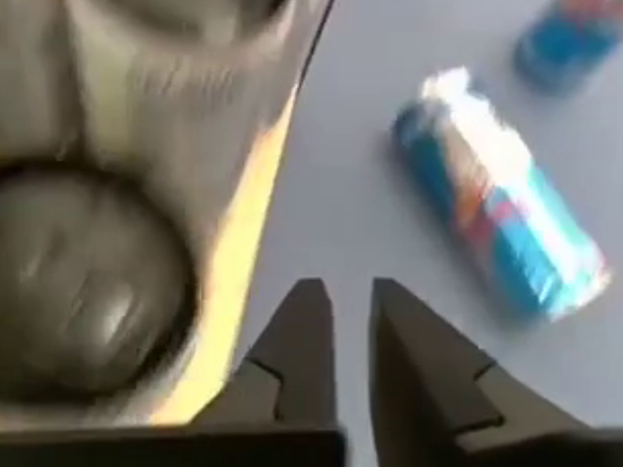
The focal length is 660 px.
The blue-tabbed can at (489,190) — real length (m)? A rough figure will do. ~0.14 m
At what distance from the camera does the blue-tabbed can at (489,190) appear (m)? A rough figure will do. ~0.34 m
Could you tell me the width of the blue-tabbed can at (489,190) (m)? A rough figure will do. ~0.05 m
